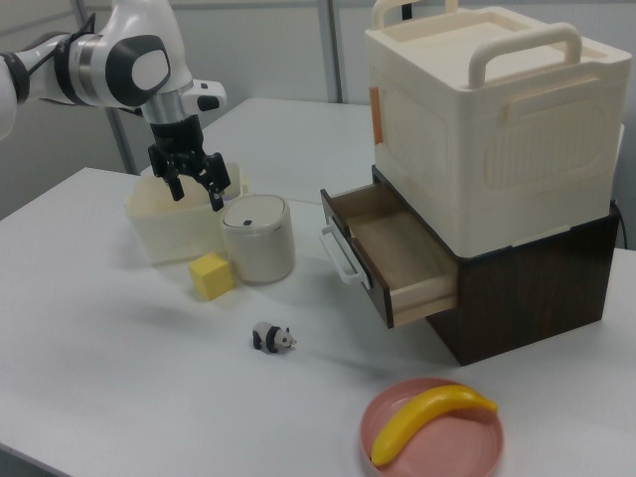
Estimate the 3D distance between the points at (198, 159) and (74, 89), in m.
0.22
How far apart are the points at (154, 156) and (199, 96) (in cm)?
16.2
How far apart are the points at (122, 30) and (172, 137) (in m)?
0.18
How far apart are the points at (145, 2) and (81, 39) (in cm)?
9.8
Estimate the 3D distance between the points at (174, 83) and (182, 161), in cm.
14.1
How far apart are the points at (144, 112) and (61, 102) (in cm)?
11.7
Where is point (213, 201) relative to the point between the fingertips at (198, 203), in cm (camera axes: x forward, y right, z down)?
-4.4, 3.3, -0.1
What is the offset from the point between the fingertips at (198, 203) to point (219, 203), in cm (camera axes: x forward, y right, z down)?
-4.1, 4.3, 0.2
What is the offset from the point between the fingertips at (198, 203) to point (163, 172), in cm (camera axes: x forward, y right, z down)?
-0.3, -5.9, -5.3
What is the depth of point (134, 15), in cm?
81.1
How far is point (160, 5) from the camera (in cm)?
83.3
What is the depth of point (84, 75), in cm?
78.7
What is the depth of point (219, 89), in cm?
92.5
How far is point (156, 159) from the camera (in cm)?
101.7
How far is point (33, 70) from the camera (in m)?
0.79
